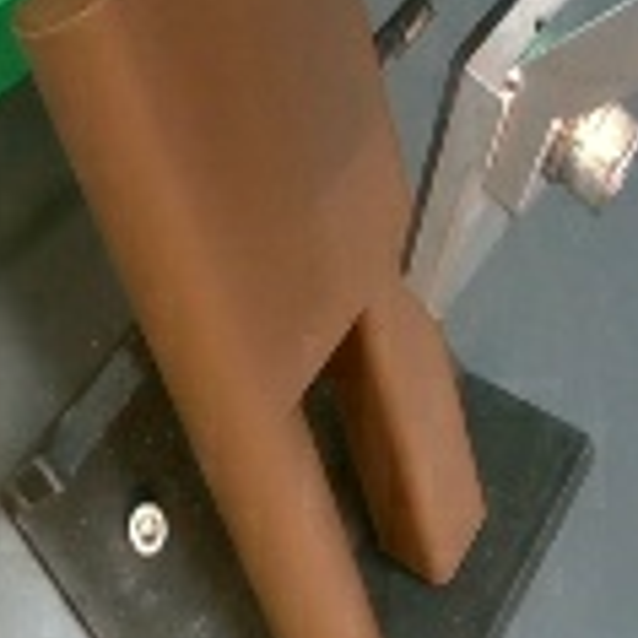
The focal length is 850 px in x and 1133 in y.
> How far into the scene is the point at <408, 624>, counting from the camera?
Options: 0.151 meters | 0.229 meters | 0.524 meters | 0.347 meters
0.229 meters
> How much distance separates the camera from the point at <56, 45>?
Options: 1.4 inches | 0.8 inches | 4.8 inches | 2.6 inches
4.8 inches
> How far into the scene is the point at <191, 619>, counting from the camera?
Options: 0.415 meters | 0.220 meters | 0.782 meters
0.220 meters
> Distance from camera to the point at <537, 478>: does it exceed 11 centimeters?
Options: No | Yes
Yes
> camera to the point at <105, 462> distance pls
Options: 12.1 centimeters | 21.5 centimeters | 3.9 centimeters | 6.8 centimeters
21.5 centimeters
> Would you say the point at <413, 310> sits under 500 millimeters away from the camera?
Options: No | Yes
Yes
